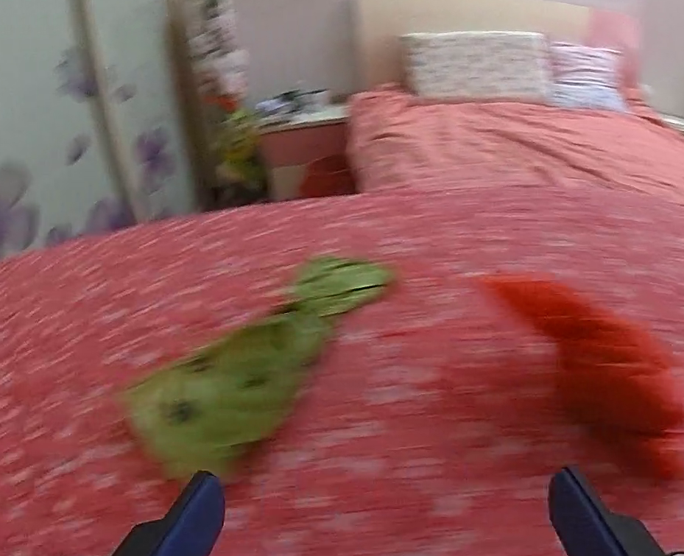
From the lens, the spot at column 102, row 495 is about 0.6 feet away.
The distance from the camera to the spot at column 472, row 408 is 0.7 feet.
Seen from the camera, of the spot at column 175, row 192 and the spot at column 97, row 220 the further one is the spot at column 175, row 192.
